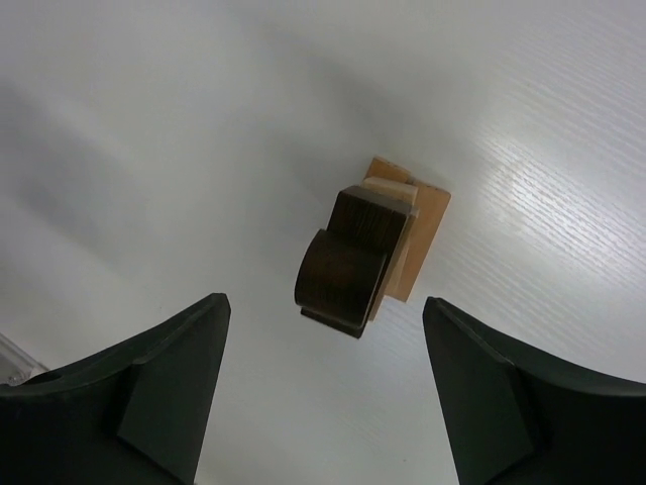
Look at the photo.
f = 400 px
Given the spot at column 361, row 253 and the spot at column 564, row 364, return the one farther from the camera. The spot at column 361, row 253.
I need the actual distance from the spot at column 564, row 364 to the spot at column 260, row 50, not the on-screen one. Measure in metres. Approx. 0.250 metres.
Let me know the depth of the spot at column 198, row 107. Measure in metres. Approx. 0.279 metres.
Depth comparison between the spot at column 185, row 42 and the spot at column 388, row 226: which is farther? The spot at column 185, row 42.
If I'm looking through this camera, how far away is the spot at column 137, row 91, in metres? Approx. 0.288 metres.
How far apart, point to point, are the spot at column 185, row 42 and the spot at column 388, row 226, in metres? Approx. 0.209 metres.
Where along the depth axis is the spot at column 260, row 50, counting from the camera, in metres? Approx. 0.257 metres.
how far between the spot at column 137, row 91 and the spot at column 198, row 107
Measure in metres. Approx. 0.051 metres.
